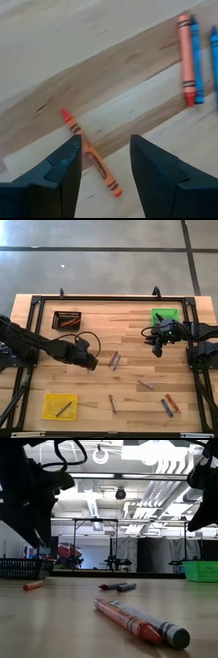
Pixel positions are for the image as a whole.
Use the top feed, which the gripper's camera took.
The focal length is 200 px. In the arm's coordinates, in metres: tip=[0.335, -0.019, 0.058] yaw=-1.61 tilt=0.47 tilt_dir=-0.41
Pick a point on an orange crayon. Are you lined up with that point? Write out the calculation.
Orange crayon: at (90, 154)
Spot straight below the gripper: (88, 138)
Offset right in the picture ≈ 0.002 m
Offset up in the picture ≈ -0.014 m
Picture right, in the arm's axes = (cos(yaw), sin(yaw)) = (cos(-1.61), sin(-1.61)) = (-0.039, -0.999)
Picture up, in the arm's axes = (-sin(yaw), cos(yaw)) = (0.999, -0.039)
Move = offset right * picture right + offset up * picture up = 0.002 * (-0.039, -0.999) + (-0.014) * (0.999, -0.039) = (-0.014, -0.001) m
Target = tip + move = (0.335, -0.019) + (-0.014, -0.001) = (0.321, -0.020) m
Length of the move = sqrt((-0.014)^2 + (-0.001)^2) = 0.014 m
Lined up (within 0.02 m)? 0.014 < 0.02, so yes
